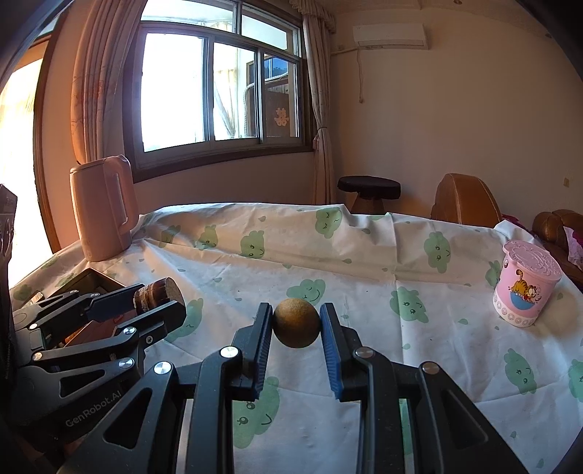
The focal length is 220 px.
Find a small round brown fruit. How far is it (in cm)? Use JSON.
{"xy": [296, 319], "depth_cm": 10.7}
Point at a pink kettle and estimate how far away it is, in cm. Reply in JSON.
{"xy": [110, 204], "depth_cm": 34.6}
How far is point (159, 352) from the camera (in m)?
0.180
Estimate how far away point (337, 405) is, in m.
0.138
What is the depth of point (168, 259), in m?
0.335
